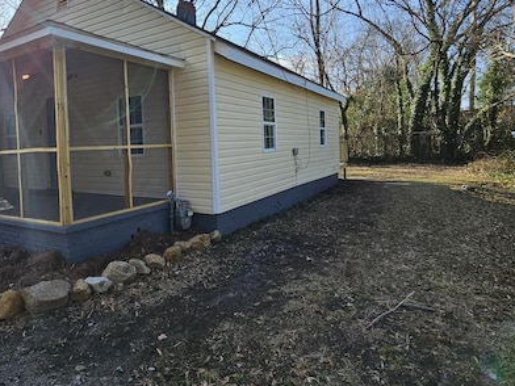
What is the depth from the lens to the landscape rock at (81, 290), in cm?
384.1
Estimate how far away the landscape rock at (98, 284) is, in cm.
400.8
